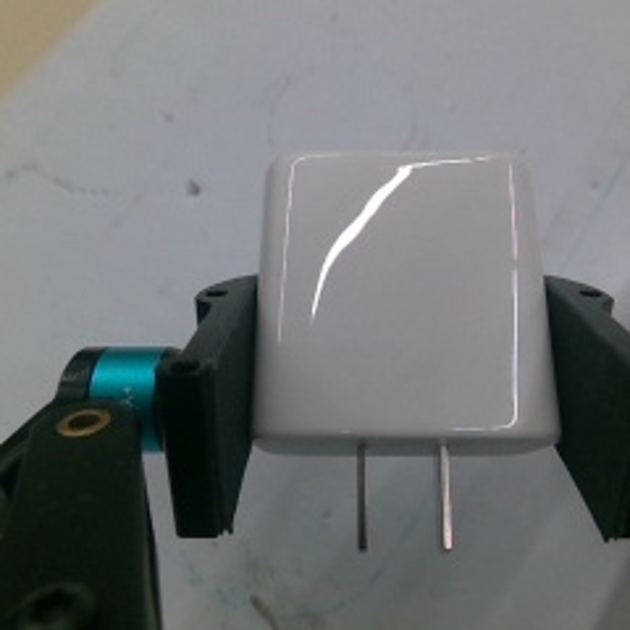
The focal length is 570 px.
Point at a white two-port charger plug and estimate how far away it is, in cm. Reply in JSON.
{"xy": [402, 371], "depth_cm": 9.0}
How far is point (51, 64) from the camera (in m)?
0.216
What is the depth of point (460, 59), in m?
0.197
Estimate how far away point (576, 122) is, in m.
0.181
